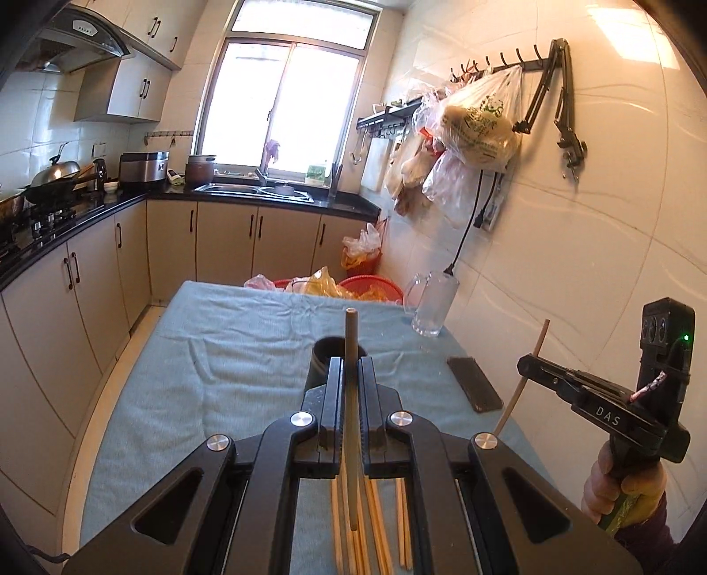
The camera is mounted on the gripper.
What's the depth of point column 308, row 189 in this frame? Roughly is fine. around 190 cm
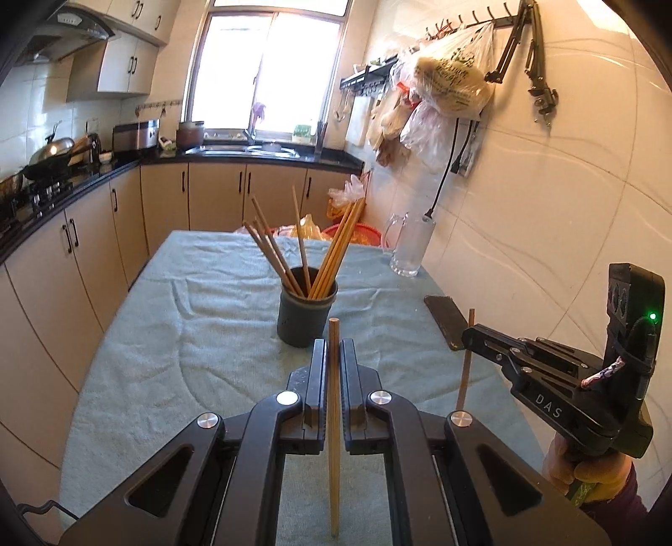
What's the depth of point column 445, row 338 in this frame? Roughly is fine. around 47 cm
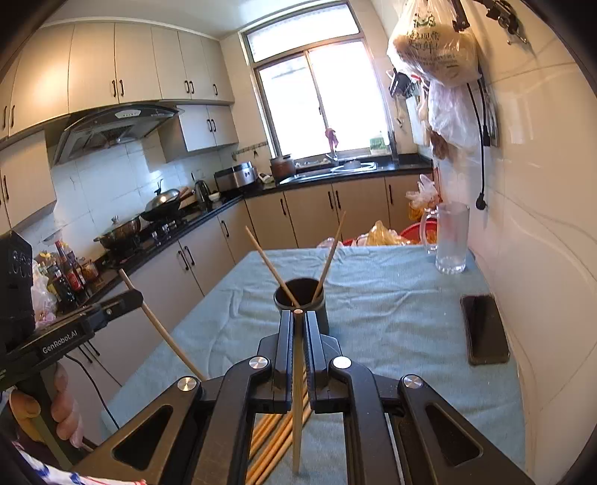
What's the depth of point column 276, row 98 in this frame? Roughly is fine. around 186 cm
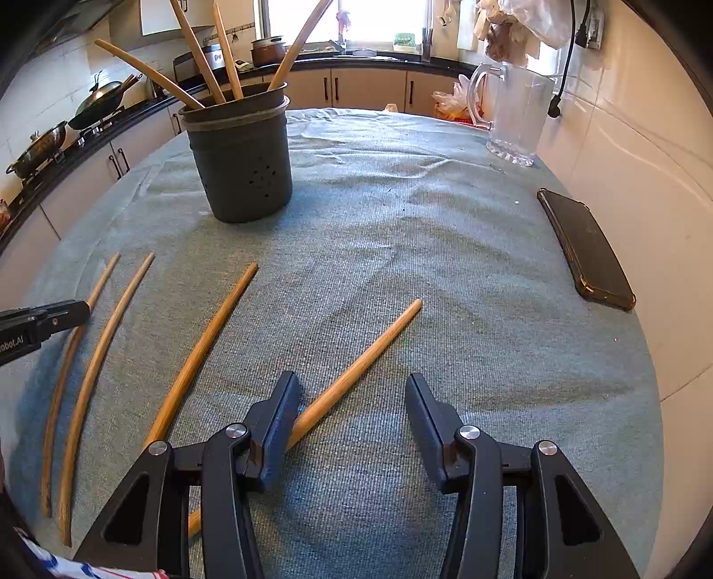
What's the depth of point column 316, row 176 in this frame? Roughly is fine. around 24 cm
